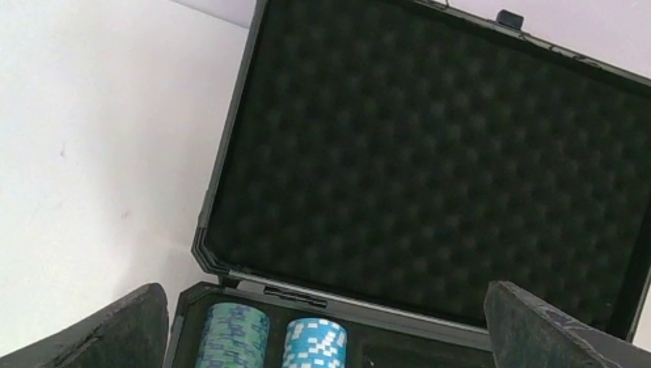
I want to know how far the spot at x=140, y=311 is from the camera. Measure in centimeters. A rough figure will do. 13 centimeters
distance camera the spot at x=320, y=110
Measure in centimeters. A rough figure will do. 39 centimeters
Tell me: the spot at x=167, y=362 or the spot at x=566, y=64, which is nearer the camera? the spot at x=167, y=362
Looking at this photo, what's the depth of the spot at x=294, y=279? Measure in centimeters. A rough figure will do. 38 centimeters
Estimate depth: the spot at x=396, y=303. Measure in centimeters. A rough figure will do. 39 centimeters
